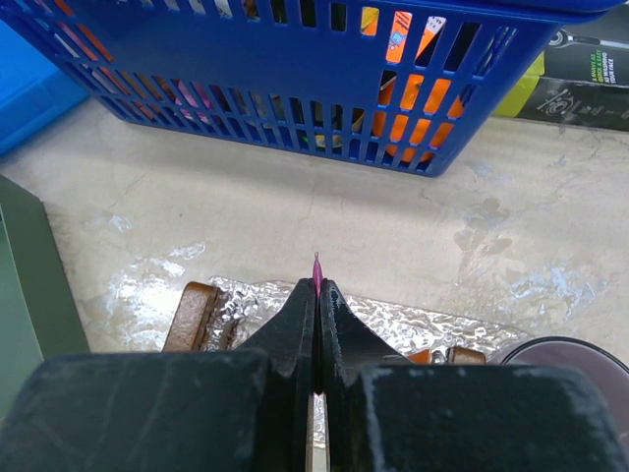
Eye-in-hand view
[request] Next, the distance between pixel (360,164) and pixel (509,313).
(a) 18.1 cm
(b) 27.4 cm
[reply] (a)
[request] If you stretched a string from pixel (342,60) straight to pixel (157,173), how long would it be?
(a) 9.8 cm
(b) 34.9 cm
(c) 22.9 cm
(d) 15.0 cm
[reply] (c)
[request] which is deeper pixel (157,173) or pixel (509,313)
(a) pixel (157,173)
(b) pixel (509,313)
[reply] (a)
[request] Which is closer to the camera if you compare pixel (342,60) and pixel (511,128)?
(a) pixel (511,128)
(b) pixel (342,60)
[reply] (b)
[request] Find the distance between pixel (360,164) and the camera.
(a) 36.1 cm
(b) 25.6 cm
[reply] (a)
